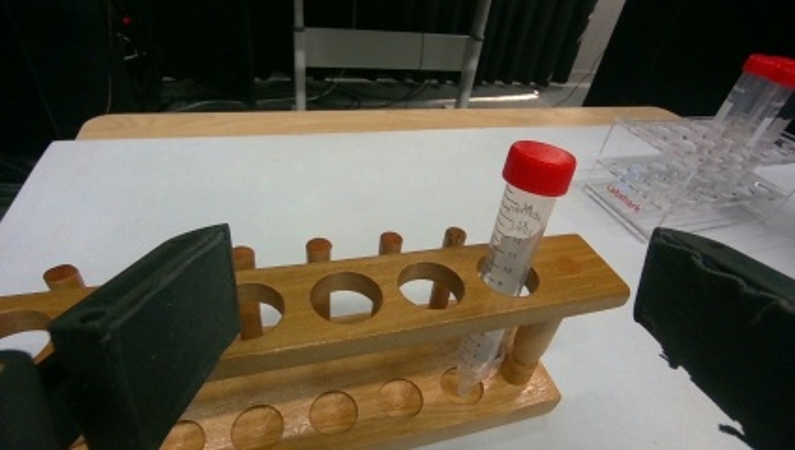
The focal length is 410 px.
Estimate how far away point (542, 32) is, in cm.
230.5
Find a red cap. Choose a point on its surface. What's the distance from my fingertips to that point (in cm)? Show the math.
Where the fingertips would meet: at (432, 253), depth ≈ 11.4 cm
Red cap: at (539, 164), depth ≈ 12.1 cm
Forward = object depth - fingertip depth = 12.1 - 11.4 = 0.7 cm
Right of the fingertips ≈ 3.2 cm
Down from the fingertips ≈ -2.6 cm
Distance = √(forward² + right² + down²) = √(0.7² + 3.2² + (-2.6)²) = 4.2 cm
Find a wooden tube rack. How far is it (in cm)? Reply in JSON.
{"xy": [332, 383], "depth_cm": 18.2}
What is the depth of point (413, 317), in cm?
12.7
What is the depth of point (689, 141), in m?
0.324
